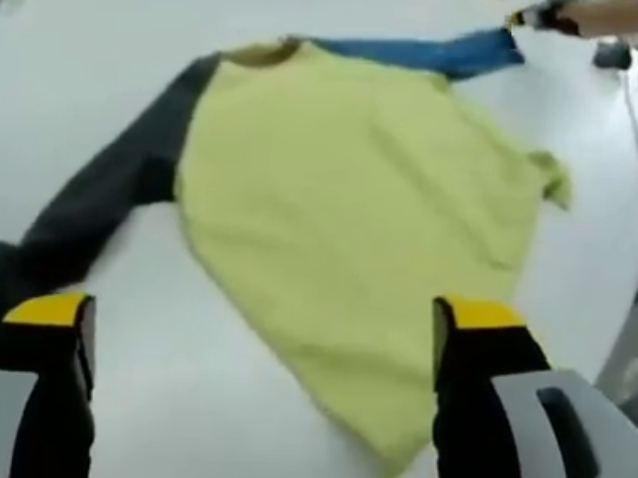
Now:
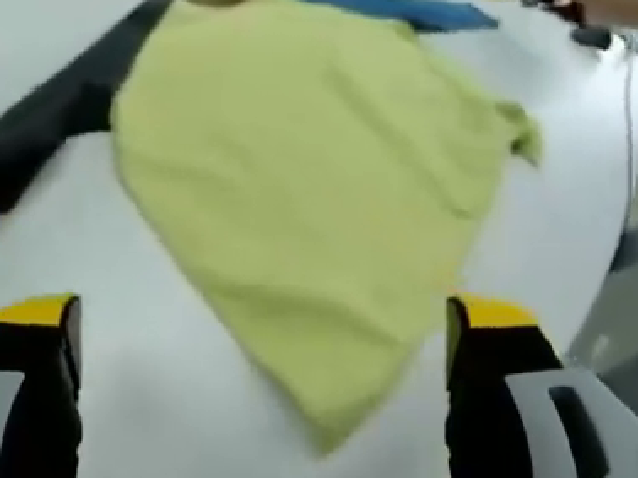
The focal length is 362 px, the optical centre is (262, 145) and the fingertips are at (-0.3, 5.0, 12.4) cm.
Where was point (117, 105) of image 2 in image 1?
[180, 175]
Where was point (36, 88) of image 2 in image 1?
[95, 156]
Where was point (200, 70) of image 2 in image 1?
[253, 136]
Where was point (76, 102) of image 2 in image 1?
[140, 172]
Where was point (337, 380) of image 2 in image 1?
[396, 419]
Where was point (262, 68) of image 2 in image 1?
[311, 132]
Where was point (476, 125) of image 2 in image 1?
[510, 175]
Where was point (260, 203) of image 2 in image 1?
[321, 266]
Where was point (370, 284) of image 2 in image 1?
[418, 335]
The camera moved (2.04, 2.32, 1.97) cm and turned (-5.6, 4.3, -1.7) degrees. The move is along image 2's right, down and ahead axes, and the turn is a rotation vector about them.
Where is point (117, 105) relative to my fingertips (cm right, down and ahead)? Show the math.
In image 1: (180, 175)
Lens distortion: too large to triangulate
Estimated depth ≈ 24.4 cm
Right of the camera ≈ -10.4 cm
Down from the camera ≈ -2.9 cm
From the fingertips = (right, down, depth) - fingertips = (-10.4, -2.9, 24.4) - (-0.3, 5.0, 12.4) = (-10.1, -7.9, 12.0) cm
Would the fingertips close on that exact spot? no
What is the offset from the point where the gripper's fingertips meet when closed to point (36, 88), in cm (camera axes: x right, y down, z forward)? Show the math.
In image 1: (95, 156)
Lens distortion: too large to triangulate
Estimated depth ≈ 24.4 cm
Right of the camera ≈ -17.9 cm
Down from the camera ≈ -4.5 cm
From the fingertips = (right, down, depth) - fingertips = (-17.9, -4.5, 24.4) - (-0.3, 5.0, 12.4) = (-17.6, -9.5, 12.0) cm
Would the fingertips close on that exact spot? no
